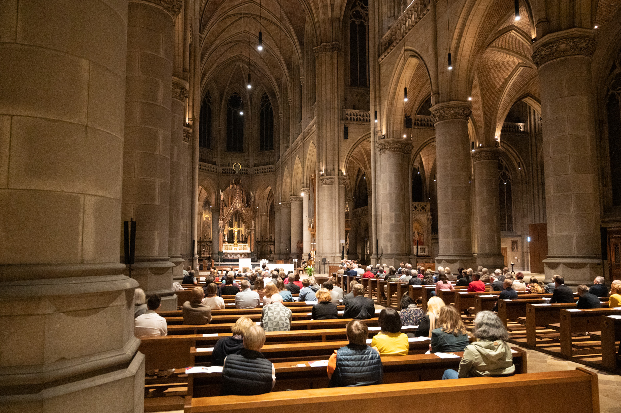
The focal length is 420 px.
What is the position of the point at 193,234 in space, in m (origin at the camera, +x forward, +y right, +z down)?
(19.69, -5.50, 1.31)

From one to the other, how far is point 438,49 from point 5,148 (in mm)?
15537

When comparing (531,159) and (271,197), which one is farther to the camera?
(271,197)

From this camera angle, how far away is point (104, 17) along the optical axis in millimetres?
3137

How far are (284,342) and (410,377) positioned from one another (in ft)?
5.94

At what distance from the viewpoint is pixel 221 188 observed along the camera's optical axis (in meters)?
44.2

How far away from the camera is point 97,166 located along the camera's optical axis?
9.88 feet

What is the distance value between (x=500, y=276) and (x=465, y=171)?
424cm

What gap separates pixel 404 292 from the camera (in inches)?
498

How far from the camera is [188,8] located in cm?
1263

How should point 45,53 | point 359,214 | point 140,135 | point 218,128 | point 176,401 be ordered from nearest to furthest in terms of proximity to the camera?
point 45,53
point 176,401
point 140,135
point 359,214
point 218,128

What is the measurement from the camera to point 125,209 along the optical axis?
7.07 metres

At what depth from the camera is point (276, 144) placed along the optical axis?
43998 millimetres

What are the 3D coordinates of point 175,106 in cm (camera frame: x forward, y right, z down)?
(1158, -371, -276)

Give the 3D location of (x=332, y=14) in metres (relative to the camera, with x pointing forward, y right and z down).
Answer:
(27.25, 1.39, -12.45)

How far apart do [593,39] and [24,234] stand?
11374 millimetres

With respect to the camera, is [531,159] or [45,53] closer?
[45,53]

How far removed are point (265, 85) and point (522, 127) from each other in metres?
25.4

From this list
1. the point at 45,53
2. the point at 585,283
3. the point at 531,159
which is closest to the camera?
the point at 45,53

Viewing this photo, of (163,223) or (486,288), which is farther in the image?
(486,288)

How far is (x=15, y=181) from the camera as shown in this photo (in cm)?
265

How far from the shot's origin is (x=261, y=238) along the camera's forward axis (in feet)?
148

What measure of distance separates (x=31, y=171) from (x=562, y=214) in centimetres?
1018
